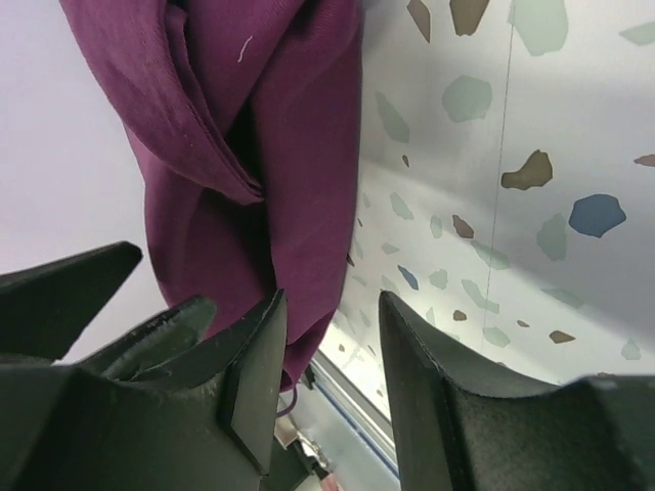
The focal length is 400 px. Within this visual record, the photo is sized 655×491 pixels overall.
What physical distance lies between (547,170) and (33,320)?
18.6 cm

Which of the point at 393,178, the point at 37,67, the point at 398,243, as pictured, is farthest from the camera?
the point at 37,67

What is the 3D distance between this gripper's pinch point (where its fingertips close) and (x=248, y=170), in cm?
5.8

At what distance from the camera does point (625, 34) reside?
0.277 feet

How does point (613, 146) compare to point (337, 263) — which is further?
point (337, 263)

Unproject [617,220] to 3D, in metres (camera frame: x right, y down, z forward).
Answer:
(0.075, -0.008, 0.105)

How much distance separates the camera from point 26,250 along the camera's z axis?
0.597m

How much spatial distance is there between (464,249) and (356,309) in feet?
0.454

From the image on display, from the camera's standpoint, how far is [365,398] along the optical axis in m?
0.384

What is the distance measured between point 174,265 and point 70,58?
533 millimetres

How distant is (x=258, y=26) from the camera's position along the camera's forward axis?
102 mm

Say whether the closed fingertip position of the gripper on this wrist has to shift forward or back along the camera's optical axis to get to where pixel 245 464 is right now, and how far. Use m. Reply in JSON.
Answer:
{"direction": "back", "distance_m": 0.067}

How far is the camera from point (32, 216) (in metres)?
0.583

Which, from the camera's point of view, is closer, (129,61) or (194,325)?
(129,61)

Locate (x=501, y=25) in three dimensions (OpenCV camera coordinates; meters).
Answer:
(0.044, -0.060, 0.105)

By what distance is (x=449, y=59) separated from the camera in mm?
123

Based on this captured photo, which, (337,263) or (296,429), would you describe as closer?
(337,263)

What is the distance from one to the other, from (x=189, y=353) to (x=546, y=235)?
109 millimetres

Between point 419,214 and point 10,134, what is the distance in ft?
1.979

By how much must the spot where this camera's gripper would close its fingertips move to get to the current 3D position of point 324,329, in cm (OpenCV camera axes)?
(-0.7, 4.1, 15.5)

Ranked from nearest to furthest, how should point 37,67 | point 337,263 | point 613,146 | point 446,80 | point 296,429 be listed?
point 613,146
point 446,80
point 337,263
point 37,67
point 296,429

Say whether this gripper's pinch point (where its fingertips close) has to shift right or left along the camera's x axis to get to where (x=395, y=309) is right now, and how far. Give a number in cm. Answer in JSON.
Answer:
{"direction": "right", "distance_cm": 1.9}

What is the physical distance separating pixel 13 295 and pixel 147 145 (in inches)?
3.08

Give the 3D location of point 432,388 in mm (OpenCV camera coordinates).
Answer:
(17, 23, 69)

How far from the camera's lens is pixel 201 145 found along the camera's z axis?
119 millimetres

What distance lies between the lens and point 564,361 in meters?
0.147

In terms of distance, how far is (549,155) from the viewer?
0.368ft
